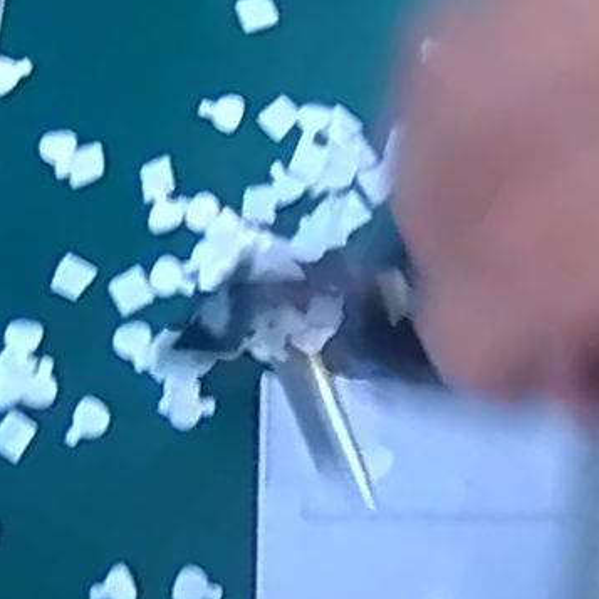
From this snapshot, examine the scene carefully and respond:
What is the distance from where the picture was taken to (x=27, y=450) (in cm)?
27.3

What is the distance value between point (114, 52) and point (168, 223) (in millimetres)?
51

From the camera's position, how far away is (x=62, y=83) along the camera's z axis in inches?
11.72

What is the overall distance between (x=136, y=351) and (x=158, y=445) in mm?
24

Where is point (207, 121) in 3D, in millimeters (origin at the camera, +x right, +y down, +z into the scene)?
(-24, -46, 291)

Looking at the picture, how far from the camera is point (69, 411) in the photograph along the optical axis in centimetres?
27.5

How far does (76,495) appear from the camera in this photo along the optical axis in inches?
10.61

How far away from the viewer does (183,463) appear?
0.888 ft

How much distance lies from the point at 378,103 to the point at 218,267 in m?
0.061

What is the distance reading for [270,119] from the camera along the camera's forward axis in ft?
0.948

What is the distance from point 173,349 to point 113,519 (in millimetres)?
44

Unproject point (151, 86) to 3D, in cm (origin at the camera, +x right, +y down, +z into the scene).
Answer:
(-3.8, -5.6, 29.4)

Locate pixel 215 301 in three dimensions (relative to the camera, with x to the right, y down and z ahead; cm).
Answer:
(-2.1, 0.1, 27.8)

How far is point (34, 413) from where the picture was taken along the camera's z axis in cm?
27.5

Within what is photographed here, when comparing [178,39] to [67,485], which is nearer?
[67,485]

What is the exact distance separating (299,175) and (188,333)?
0.049 m

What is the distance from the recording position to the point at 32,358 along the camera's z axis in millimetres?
279

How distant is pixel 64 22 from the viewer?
0.301 m

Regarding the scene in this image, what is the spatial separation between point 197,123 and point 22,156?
4.6 centimetres
